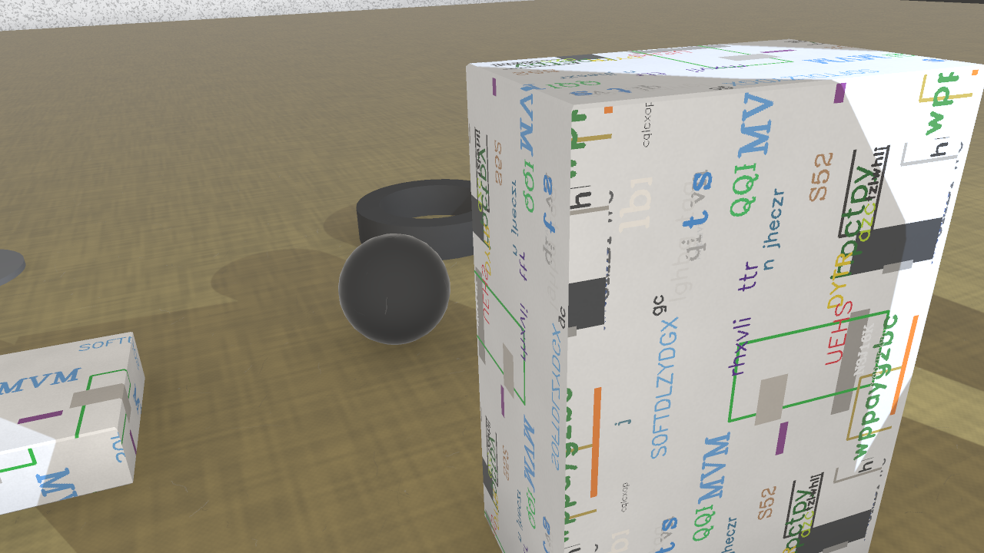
Question: Would you say the ball located at (393, 289) is behind pixel (821, 389), depth-wise, from the camera's view?
A) No B) Yes
Answer: B

Question: Would you say pixel (470, 330) is behind pixel (709, 145), depth-wise, from the camera's view?
A) No B) Yes
Answer: B

Question: Would you say pixel (53, 486) is behind pixel (485, 127), depth-wise, from the camera's view?
A) Yes B) No
Answer: A

